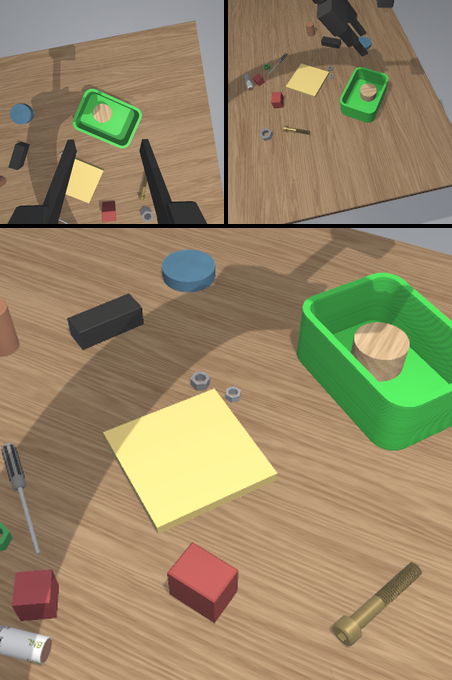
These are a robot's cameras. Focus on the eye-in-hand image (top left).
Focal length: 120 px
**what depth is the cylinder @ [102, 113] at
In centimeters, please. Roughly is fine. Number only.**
31

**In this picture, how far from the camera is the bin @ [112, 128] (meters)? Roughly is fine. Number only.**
0.35

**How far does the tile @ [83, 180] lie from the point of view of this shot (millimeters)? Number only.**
343

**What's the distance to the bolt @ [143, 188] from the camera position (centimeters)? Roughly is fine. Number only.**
35

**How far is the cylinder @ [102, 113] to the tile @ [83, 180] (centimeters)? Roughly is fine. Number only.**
21

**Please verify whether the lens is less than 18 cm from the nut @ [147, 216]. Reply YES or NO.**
NO

